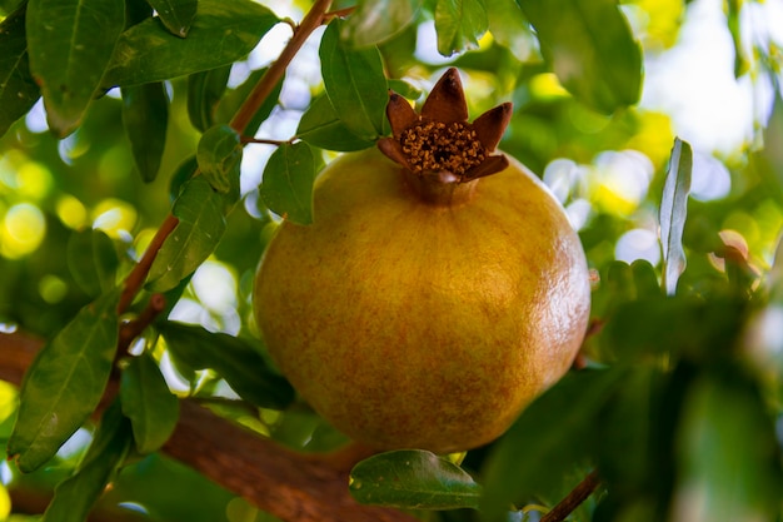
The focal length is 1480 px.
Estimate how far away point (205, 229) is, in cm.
36.4
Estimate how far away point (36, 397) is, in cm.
37.8
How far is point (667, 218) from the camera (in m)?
0.344
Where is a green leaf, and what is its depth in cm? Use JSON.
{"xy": [65, 383], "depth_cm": 38.2}
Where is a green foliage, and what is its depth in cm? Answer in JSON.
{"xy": [674, 213], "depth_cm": 34.6}
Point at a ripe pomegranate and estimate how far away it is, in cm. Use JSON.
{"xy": [427, 283], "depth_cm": 37.1}
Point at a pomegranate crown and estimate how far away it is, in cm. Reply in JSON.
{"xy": [445, 134], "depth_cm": 40.0}
